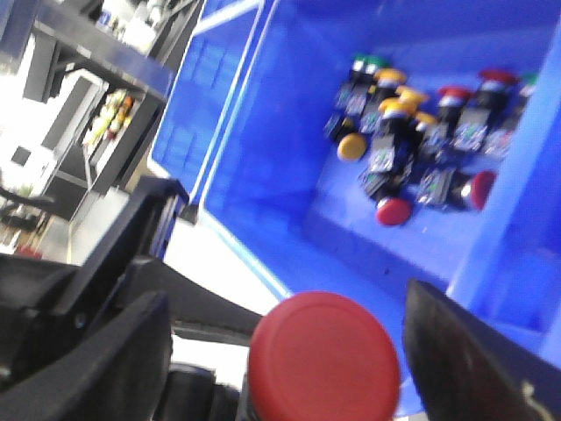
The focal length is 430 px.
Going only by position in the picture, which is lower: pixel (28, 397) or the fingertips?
pixel (28, 397)
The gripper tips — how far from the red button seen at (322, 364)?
17 millimetres
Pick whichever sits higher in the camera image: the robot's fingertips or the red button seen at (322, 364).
the robot's fingertips
